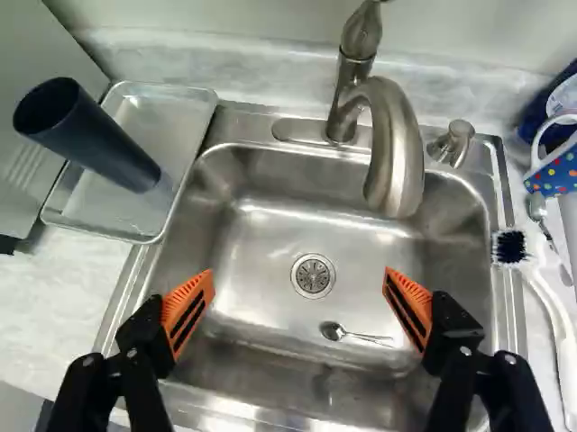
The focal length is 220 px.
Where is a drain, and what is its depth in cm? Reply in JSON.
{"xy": [314, 277], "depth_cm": 54.7}
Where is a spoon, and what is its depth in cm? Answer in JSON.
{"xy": [334, 331], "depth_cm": 50.2}
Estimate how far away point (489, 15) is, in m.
0.288
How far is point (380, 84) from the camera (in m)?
0.206
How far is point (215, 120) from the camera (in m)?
0.437
